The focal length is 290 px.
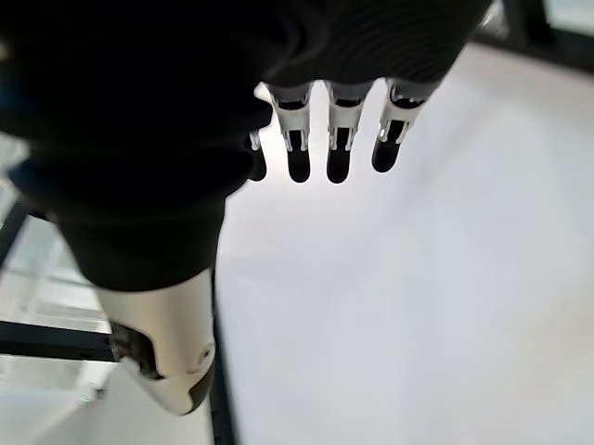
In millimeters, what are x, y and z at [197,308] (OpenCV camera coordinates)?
(-22, 19, 76)

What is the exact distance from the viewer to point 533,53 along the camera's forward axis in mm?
258

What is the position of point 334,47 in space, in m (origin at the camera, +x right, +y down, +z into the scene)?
(0.012, -0.043, 0.067)

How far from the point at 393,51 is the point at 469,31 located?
0.02m

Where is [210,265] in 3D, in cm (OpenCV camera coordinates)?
(-1.7, 0.7, 7.0)

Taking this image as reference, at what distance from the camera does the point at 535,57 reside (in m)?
0.26

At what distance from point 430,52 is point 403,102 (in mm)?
66

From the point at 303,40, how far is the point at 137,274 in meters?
0.06

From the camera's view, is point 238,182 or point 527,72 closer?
point 238,182

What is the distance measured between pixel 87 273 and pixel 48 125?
2.6 centimetres

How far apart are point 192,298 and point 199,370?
3.7 centimetres

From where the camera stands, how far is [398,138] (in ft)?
0.56

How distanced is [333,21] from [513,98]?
297 millimetres

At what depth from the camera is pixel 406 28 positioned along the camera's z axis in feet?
0.21

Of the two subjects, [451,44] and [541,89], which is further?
[541,89]

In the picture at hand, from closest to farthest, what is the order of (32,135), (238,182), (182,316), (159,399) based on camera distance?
(32,135) → (238,182) → (182,316) → (159,399)

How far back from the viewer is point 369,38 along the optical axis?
66mm

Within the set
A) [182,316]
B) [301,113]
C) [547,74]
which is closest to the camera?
[182,316]

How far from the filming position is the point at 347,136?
0.17m

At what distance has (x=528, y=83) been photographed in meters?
0.26

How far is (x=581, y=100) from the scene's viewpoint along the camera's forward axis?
9.02 inches

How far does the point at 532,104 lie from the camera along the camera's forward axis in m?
0.25

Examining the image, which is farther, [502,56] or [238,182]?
[502,56]
